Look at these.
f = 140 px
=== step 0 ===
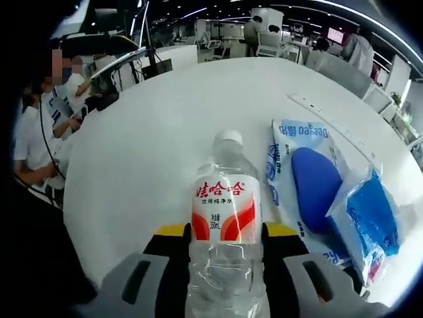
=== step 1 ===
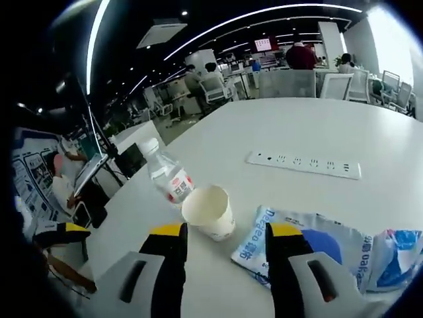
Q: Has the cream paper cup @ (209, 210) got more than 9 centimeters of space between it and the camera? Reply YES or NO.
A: YES
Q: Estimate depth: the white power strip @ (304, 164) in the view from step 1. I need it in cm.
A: 30.0 centimeters
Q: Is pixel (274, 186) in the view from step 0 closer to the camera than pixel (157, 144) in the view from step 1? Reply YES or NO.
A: YES
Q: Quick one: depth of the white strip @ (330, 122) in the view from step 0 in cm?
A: 25.1 centimeters
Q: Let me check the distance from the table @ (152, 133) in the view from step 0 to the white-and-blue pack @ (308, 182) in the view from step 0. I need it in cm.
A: 25.6 centimeters
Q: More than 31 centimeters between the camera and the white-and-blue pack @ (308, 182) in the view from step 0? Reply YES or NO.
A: NO
